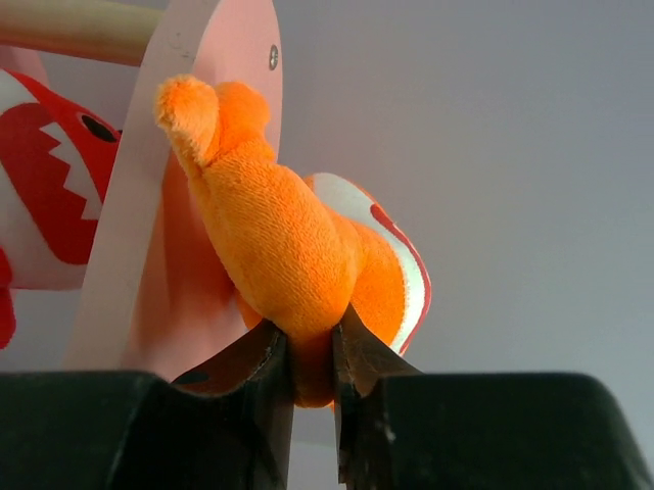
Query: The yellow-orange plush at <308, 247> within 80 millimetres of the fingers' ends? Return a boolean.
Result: True
